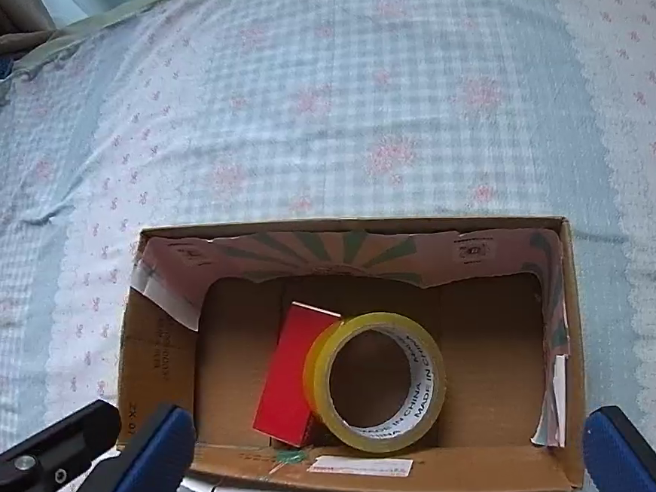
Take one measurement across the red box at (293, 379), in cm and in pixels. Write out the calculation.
Physical span ≈ 10.1 cm
Edge pixels: (277, 440), (313, 307)
Span in pixels = √((313 - 277)² + (440 - 307)²) = 138 px
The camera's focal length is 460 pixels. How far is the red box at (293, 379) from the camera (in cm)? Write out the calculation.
Distance = focal length × physical span / span in pixels = 460 × 10.1 / 138 = 33.7 cm
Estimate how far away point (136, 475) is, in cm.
8.0
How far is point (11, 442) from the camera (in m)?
0.394
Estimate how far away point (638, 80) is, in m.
0.374
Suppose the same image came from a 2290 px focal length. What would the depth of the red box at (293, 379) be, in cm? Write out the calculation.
Distance = focal length × physical span / span in pixels = 2290 × 10.1 / 138 = 167.6 cm
